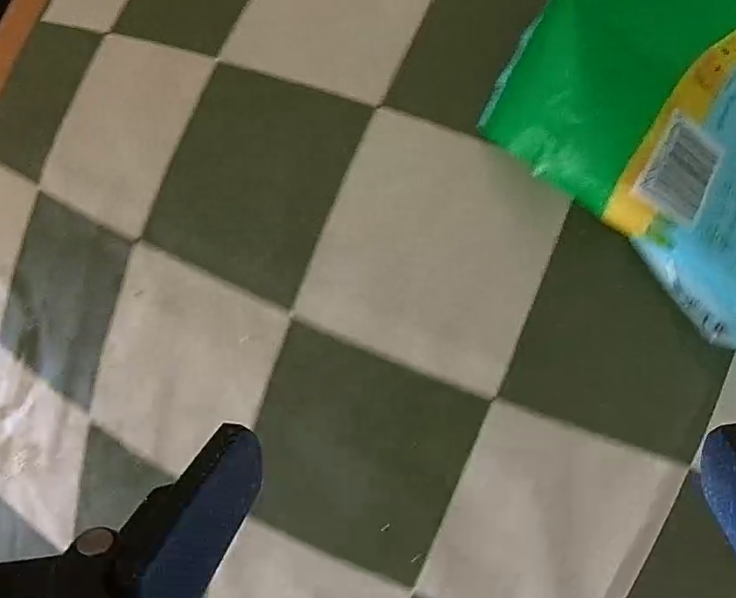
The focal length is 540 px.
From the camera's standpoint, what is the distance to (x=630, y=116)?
12.5 centimetres

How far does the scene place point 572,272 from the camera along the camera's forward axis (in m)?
0.164

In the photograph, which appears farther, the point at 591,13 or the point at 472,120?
the point at 472,120

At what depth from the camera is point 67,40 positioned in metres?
0.218

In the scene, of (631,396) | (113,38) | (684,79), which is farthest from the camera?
(113,38)

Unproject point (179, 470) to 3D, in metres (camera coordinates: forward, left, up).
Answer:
(0.194, 0.076, -0.066)

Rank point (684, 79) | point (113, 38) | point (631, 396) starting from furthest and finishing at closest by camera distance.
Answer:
point (113, 38) > point (631, 396) > point (684, 79)

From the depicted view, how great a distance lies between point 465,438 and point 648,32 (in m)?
0.139

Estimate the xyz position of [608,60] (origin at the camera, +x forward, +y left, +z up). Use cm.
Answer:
(12.6, -6.4, 6.6)

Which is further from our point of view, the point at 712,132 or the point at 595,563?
the point at 595,563

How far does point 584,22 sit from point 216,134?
0.137 m

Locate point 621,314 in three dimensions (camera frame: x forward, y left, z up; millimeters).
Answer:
(160, -81, -6)

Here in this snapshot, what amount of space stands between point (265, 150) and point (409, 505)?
0.442 ft

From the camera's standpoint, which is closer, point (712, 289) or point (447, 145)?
point (712, 289)

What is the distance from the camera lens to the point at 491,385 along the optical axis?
16.9cm

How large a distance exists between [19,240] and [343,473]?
0.186m

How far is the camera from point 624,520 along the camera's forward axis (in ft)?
0.515

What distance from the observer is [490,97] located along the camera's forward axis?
17.1 cm

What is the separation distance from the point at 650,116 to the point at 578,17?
1.43 inches

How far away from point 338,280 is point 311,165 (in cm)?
4.2

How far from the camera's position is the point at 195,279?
0.194 metres

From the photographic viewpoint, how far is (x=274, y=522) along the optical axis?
18.5cm

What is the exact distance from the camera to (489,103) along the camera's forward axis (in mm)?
160
